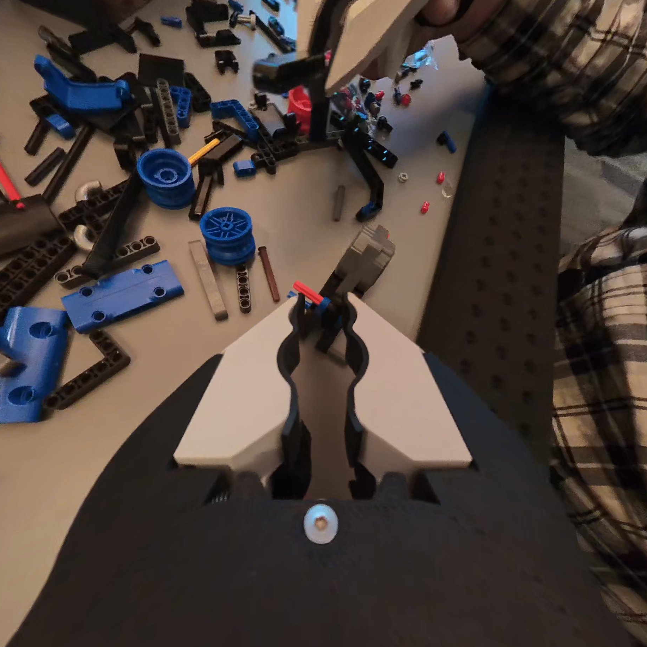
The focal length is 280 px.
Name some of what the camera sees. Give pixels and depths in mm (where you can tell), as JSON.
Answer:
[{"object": "black perforated mat", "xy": [498, 244], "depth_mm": 222}, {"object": "beam", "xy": [317, 113], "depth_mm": 145}, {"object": "red axle", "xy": [307, 292]}, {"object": "grey block", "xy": [369, 255], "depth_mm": 160}]

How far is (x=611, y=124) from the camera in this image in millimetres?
291

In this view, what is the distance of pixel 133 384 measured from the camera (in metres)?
0.152

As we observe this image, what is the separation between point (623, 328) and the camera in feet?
0.565

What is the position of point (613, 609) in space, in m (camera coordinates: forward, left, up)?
(0.208, -0.216, -0.213)

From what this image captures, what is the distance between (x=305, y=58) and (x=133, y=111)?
159 mm

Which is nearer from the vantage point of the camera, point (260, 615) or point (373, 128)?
point (260, 615)

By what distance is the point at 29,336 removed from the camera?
140 millimetres

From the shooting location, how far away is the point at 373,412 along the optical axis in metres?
0.074

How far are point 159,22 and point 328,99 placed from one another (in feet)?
0.754

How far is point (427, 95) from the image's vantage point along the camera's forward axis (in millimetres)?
302

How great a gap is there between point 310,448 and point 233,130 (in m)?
0.235

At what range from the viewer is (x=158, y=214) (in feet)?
0.619

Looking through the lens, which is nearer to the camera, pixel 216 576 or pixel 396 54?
pixel 216 576

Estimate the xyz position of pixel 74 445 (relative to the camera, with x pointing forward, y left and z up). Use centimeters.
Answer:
(13.8, 12.1, -6.0)

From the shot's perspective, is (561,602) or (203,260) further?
(203,260)

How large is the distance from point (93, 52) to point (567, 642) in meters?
0.371

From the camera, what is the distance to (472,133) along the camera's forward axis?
0.293 m
